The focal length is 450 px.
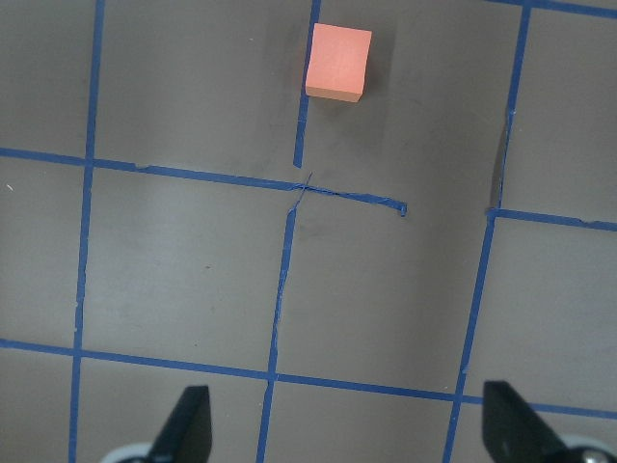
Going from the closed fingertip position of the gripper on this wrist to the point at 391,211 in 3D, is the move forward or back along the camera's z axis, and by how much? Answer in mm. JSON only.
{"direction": "forward", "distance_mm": 379}

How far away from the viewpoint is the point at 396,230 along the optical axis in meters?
0.542

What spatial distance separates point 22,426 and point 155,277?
0.275 metres

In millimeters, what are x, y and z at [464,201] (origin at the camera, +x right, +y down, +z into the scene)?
(184, -36, 537)

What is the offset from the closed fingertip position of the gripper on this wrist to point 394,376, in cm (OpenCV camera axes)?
(9.5, 12.6, 40.8)

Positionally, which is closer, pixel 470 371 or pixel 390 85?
pixel 390 85

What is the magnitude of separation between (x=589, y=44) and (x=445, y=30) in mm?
166

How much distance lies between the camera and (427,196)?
21.12 inches

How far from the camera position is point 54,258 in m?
0.552

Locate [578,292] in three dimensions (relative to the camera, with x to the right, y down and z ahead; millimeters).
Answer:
(331, 75, 551)

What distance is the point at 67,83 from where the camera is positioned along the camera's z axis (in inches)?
20.46

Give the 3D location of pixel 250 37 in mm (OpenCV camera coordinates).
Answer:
(-69, -222, 513)

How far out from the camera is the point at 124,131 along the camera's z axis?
528 millimetres

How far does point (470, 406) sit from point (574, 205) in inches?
11.02

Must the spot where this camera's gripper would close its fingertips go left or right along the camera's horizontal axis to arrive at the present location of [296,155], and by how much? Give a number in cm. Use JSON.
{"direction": "left", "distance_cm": 2.8}

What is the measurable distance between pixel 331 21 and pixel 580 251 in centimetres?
40.4

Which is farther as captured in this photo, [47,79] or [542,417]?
[542,417]

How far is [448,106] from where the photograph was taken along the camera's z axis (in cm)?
52.2

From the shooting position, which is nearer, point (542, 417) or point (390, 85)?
point (390, 85)

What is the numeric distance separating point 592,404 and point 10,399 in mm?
752

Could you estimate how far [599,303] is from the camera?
21.75 inches

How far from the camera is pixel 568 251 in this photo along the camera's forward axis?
1.784ft

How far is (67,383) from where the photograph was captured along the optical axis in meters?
0.575

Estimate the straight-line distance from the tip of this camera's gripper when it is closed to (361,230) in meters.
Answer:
0.390

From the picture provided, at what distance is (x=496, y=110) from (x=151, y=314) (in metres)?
0.484
